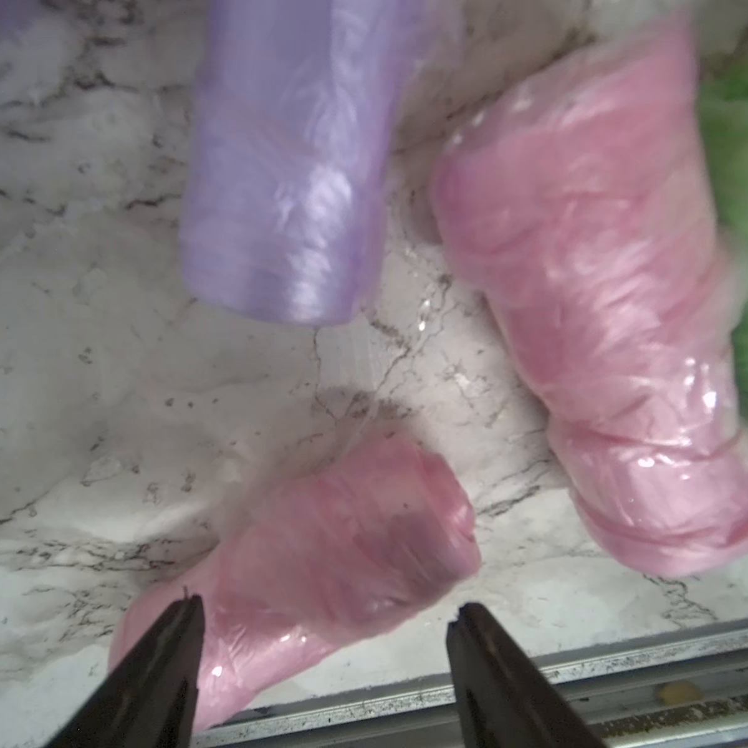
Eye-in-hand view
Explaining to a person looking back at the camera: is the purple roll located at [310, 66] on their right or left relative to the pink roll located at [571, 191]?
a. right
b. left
a
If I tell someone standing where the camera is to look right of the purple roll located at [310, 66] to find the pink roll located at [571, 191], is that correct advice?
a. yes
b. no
a
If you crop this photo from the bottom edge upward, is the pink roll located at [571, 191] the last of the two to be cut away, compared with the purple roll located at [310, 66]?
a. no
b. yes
a
